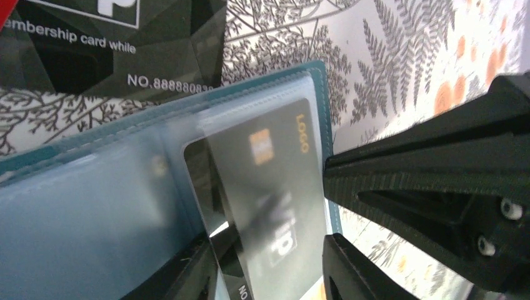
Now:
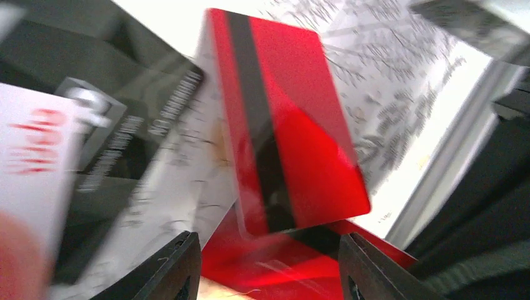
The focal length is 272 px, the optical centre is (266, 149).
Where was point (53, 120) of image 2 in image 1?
out of view
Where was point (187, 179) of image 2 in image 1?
out of view
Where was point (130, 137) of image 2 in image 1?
out of view
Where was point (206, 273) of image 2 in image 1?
out of view
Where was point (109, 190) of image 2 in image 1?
out of view
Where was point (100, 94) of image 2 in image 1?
out of view
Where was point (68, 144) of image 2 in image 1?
out of view
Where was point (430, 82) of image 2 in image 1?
out of view
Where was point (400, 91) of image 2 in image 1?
out of view
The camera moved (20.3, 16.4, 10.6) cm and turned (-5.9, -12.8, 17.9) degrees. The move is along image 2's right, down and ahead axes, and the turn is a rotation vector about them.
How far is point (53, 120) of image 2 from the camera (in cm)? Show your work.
In image 1: out of view, so can't triangulate
Estimated depth: about 8.0 cm
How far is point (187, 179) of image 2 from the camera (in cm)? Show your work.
In image 1: out of view, so can't triangulate
Estimated depth: about 10.3 cm
